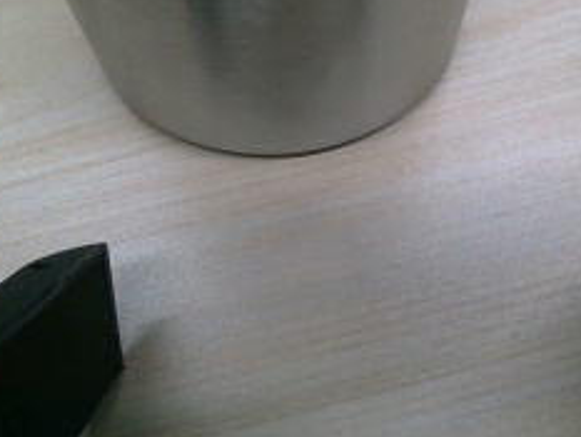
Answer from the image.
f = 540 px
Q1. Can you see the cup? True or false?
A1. true

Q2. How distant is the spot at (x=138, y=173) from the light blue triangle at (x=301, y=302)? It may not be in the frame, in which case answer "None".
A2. None

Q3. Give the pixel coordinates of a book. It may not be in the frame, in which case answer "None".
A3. None

